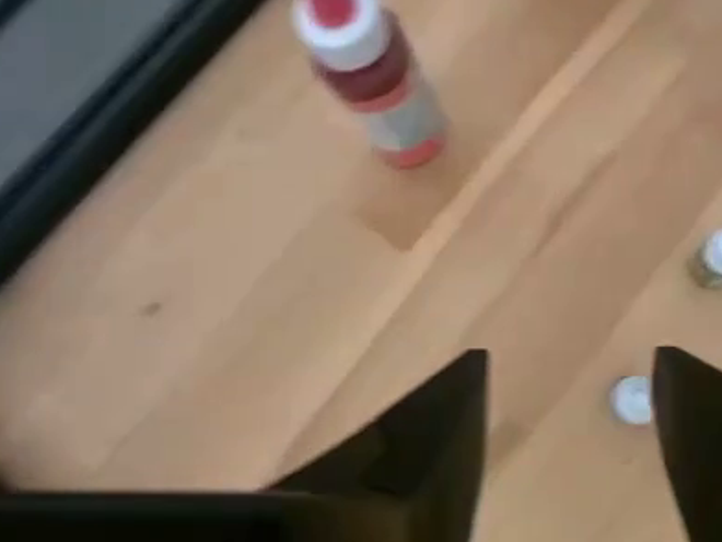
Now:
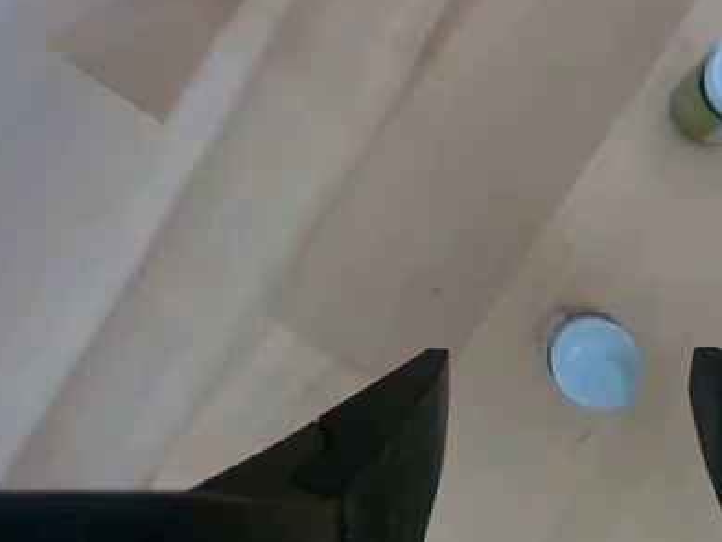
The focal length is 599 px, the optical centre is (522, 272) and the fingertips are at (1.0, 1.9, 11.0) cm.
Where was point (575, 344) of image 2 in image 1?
[626, 392]
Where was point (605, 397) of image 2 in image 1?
[641, 416]
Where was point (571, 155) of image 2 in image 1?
[630, 289]
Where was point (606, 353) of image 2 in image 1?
[643, 395]
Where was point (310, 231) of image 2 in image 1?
[477, 322]
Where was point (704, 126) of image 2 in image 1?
[705, 278]
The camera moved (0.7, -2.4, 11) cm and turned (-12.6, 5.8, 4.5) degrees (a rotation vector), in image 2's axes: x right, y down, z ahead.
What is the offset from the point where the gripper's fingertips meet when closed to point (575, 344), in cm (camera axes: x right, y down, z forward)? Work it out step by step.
Same point in image 1: (626, 392)
Lens distortion: small
With the camera's turn undone = (626, 392) rotated by (12.6, -5.8, -4.5) degrees = (567, 252)
Shift in y = 252 - 344 = -92 px
Pixels from centre = 252 - 272 = -20 px
Depth = (focal length * move down - pixels from centre * move ahead) / shift = (599 * (-2.4) - (-20) * 11) / (-92) = (-1437.6 - (-220)) / (-92) = -1217.6 / (-92) = 13.2 cm
Right of the camera = (x - centre x) * depth / focal length = (575 - 522) * 13.2 / 599 = 1.2 cm
Down from the camera = (y - centre y) * depth / focal length = (344 - 272) * 13.2 / 599 = 1.6 cm
From the fingertips = (right, down, depth) - fingertips = (1.2, 1.6, 13.2) - (1.0, 1.9, 11.0) = (0.2, -0.3, 2.2) cm
Between the fingers? no
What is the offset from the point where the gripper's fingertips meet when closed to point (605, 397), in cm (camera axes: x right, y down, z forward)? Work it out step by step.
Same point in image 1: (641, 416)
Lens distortion: small
With the camera's turn undone = (641, 416) rotated by (12.6, -5.8, -4.5) degrees = (582, 274)
Shift in y = 274 - 397 = -123 px
Pixels from centre = 274 - 272 = 2 px
Depth = (focal length * move down - pixels from centre * move ahead) / shift = (599 * (-2.4) - 2 * 11) / (-123) = (-1437.6 - 22) / (-123) = -1459.6 / (-123) = 11.9 cm
Right of the camera = (x - centre x) * depth / focal length = (605 - 522) * 11.9 / 599 = 1.6 cm
Down from the camera = (y - centre y) * depth / focal length = (397 - 272) * 11.9 / 599 = 2.5 cm
From the fingertips = (right, down, depth) - fingertips = (1.6, 2.5, 11.9) - (1.0, 1.9, 11.0) = (0.6, 0.6, 0.9) cm
Between the fingers? maybe
